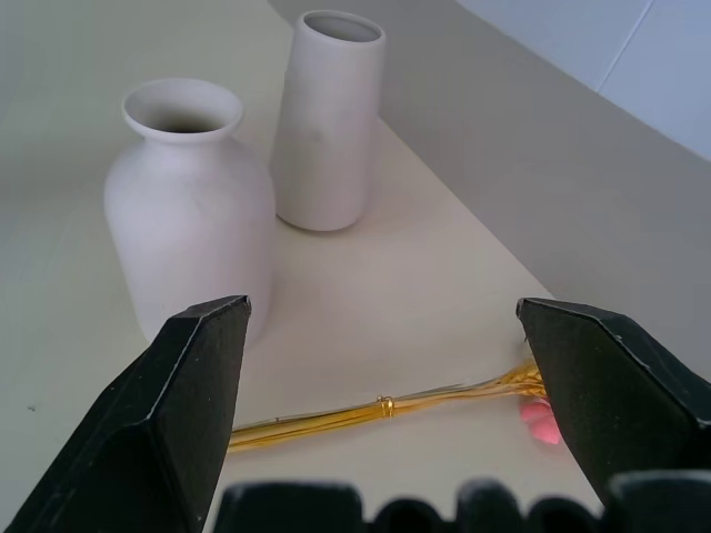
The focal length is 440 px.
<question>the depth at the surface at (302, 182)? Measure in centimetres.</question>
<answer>30.8 cm.</answer>
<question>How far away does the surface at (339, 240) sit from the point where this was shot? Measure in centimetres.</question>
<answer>35.3 cm.</answer>
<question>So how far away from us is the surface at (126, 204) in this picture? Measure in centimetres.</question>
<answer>18.9 cm.</answer>
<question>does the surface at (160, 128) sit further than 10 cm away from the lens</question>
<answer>Yes.</answer>
